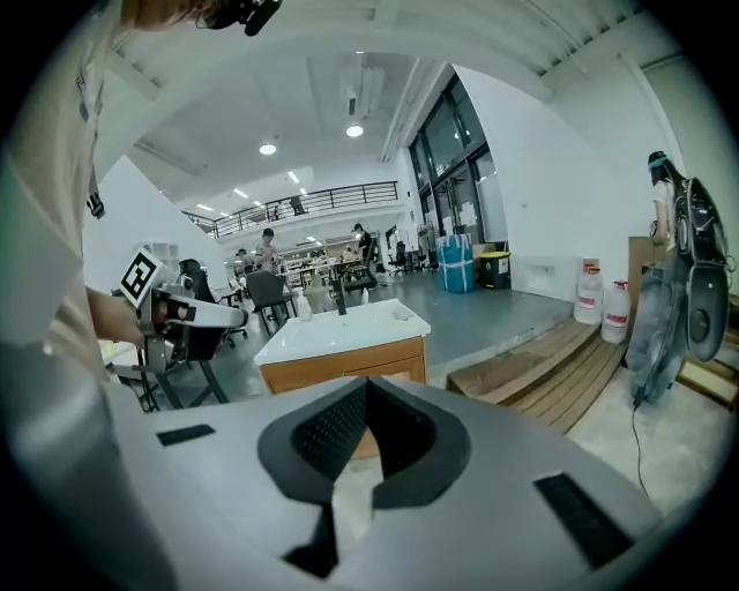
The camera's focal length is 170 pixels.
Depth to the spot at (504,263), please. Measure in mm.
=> 2257
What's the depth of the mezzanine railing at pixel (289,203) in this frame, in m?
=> 6.312
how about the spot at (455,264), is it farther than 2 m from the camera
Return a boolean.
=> True
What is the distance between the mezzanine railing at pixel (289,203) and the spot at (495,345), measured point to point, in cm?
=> 776.6
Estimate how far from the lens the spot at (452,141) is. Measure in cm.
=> 324.8
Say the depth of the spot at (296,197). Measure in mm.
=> 6161
